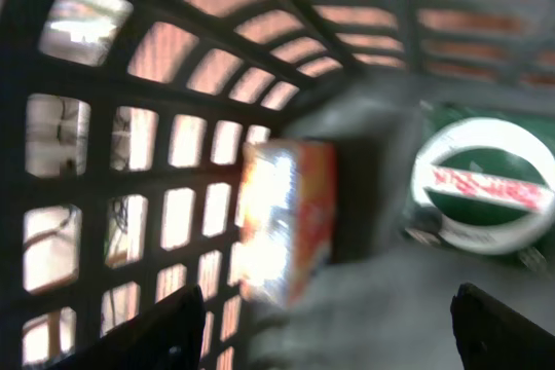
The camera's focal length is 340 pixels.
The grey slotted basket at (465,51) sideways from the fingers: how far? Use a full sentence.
Measured sideways from the fingers, the position of the grey slotted basket at (465,51) is 5.0 centimetres to the right.
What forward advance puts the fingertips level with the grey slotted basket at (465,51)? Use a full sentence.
Along the gripper's pointing direction, the grey slotted basket at (465,51) lies ahead of the fingertips by 5.4 centimetres.
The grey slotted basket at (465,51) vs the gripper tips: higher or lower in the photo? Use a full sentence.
The grey slotted basket at (465,51) is higher in the photo.
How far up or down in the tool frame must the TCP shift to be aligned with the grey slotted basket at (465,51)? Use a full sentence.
The up/down move of the end effector in its own frame that lines it up with the grey slotted basket at (465,51) is 6.3 centimetres up.
